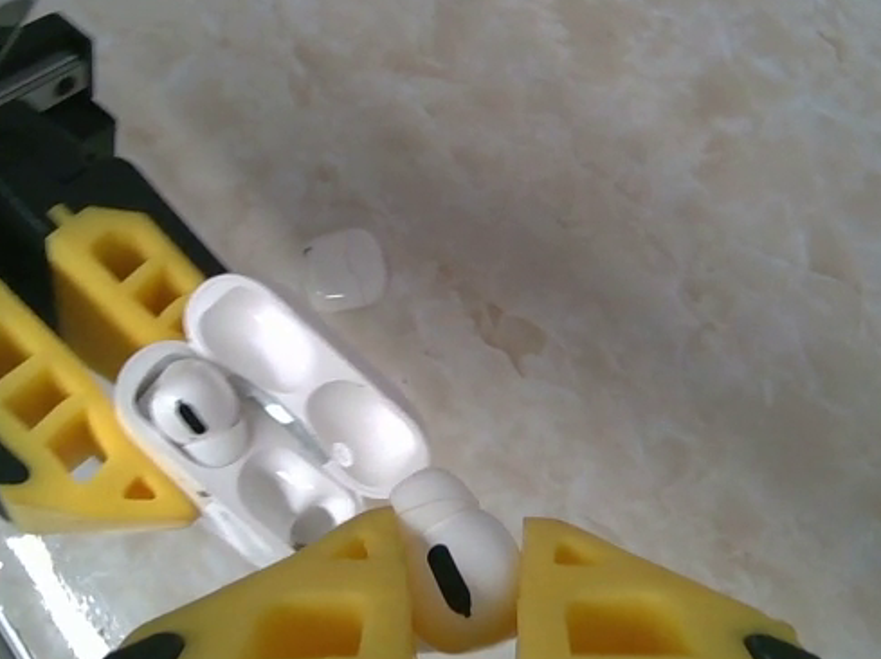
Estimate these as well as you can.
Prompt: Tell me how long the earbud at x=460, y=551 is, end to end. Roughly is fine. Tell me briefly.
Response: Approximately 2 centimetres.

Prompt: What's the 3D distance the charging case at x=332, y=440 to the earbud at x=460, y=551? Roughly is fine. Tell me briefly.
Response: Approximately 8 centimetres.

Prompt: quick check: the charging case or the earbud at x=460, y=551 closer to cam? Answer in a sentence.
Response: Pretty sure it's the earbud.

